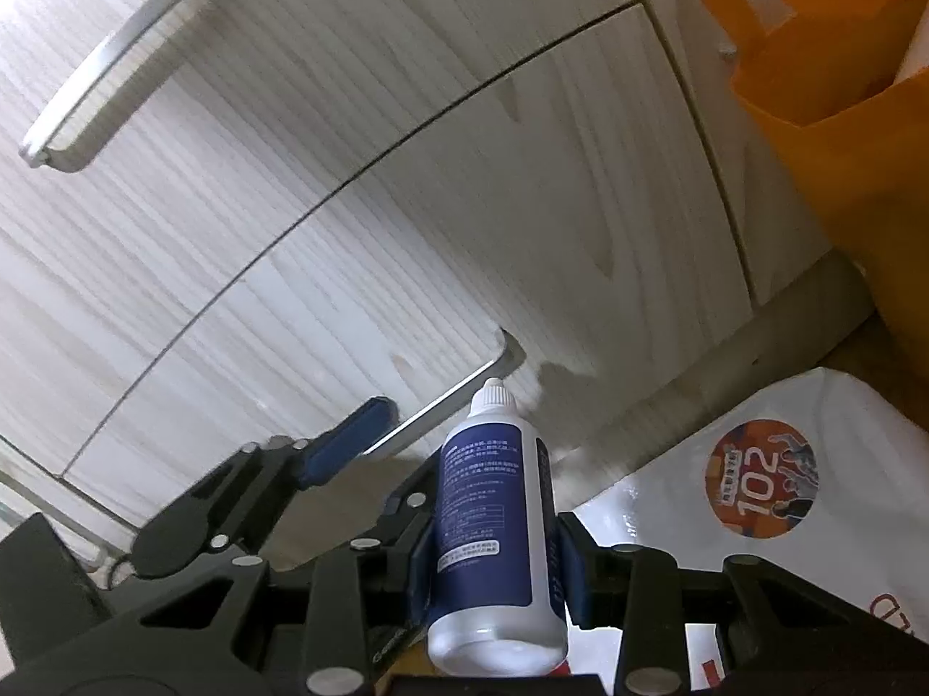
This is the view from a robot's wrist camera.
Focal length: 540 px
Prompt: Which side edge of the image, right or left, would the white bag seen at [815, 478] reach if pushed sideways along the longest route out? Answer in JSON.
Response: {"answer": "left"}

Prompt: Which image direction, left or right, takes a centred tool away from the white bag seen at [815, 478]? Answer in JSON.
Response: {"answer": "left"}

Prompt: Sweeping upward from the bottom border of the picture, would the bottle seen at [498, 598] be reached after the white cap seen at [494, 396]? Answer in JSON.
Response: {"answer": "no"}

